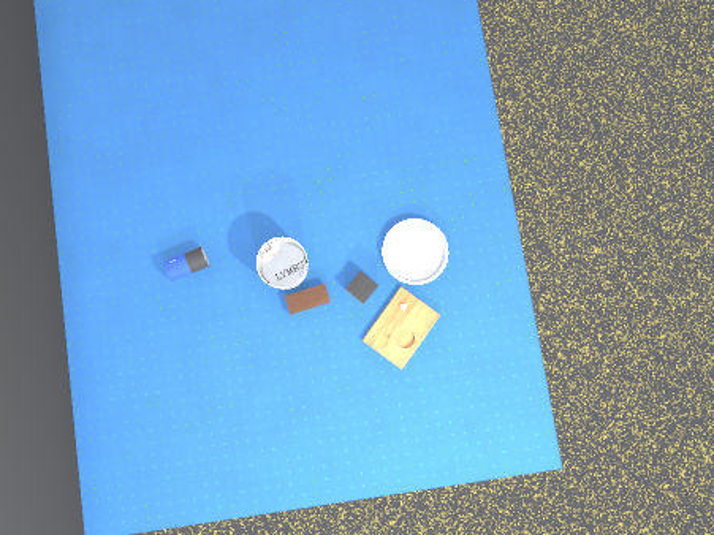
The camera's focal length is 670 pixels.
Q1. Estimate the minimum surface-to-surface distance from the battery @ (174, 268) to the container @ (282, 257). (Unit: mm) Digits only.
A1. 78

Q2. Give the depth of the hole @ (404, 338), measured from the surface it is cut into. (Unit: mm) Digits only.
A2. 8

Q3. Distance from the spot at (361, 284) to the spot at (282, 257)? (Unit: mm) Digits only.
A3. 133

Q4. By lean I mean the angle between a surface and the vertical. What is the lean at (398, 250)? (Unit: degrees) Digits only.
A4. 90

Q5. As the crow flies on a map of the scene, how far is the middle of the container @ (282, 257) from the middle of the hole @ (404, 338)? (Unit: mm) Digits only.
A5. 214

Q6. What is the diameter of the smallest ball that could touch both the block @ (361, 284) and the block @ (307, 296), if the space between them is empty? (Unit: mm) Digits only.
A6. 27

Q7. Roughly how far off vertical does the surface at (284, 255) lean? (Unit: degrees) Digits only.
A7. 90

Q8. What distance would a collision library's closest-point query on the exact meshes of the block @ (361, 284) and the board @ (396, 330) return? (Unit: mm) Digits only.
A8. 29

